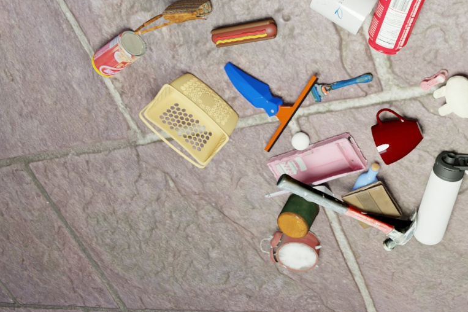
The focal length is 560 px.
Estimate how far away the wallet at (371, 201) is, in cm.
125.1
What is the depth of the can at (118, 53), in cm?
129.5
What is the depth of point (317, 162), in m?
1.212
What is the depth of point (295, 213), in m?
1.339
